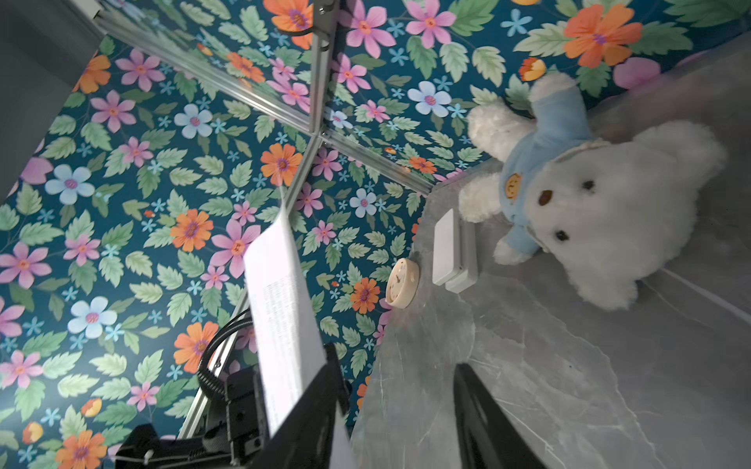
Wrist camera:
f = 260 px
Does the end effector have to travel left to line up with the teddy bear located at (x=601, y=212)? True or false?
False
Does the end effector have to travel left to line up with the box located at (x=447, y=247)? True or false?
False
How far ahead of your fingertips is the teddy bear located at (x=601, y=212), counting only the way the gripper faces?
I'd say 0.135 m.
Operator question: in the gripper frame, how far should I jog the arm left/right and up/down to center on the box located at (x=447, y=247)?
The gripper should go 0.111 m right and 0.164 m down.
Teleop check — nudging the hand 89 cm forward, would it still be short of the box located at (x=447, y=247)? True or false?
False
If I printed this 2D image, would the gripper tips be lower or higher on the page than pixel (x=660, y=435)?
The gripper tips are higher in the 2D image.
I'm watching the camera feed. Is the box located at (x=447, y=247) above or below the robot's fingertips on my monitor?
The box located at (x=447, y=247) appears above the robot's fingertips in the photo.
